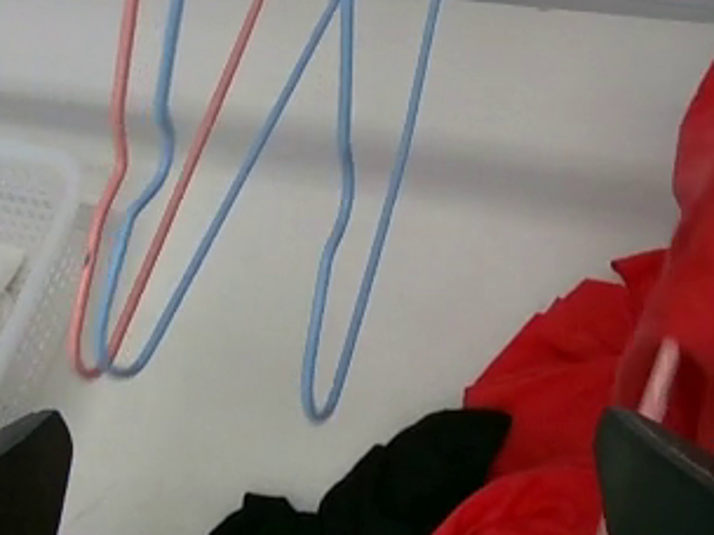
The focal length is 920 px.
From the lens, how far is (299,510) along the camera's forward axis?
0.571m

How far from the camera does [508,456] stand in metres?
0.538

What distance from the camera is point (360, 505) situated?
532 mm

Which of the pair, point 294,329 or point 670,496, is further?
point 294,329

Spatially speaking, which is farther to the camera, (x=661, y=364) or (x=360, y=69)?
(x=360, y=69)

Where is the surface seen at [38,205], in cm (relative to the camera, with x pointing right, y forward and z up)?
(-22.8, 65.3, 4.4)

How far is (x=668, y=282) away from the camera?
22.7cm

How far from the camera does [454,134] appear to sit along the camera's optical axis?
698 millimetres

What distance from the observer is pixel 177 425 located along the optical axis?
615 mm

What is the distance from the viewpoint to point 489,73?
72.2cm

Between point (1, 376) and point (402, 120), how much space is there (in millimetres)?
352

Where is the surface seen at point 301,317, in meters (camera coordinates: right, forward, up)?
(-0.039, 0.641, -0.036)

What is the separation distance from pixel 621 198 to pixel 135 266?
35.8 centimetres

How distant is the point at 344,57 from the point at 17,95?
292 millimetres

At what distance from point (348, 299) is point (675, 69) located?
0.300 metres

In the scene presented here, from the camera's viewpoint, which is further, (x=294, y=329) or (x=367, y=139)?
(x=367, y=139)

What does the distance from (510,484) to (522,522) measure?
21 millimetres

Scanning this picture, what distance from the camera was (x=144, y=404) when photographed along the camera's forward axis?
62.8 cm

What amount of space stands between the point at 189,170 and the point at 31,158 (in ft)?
0.427

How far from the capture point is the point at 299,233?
677 mm

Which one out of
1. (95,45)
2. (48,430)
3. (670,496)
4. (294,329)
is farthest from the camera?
(95,45)

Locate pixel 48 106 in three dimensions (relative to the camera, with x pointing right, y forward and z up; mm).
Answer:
(-265, 788, 137)

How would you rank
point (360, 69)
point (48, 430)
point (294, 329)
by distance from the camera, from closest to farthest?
point (48, 430) < point (294, 329) < point (360, 69)
